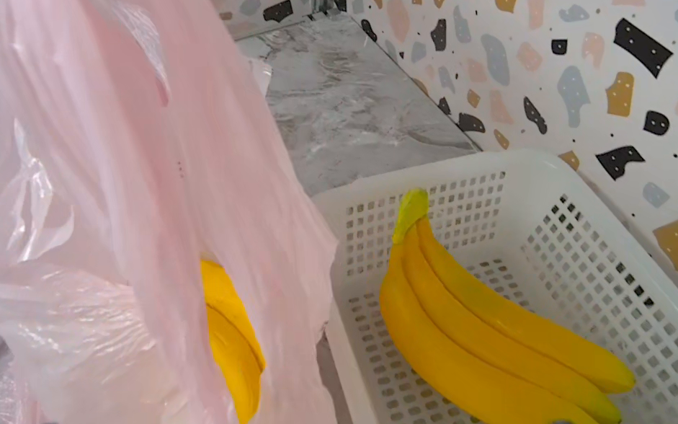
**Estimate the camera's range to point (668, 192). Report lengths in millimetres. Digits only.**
453

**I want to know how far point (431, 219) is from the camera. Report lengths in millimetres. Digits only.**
475

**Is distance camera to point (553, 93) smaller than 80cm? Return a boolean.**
true

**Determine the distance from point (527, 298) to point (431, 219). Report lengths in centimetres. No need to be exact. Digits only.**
12

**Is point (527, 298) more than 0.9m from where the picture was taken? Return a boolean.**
false

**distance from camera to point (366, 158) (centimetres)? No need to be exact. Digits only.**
60

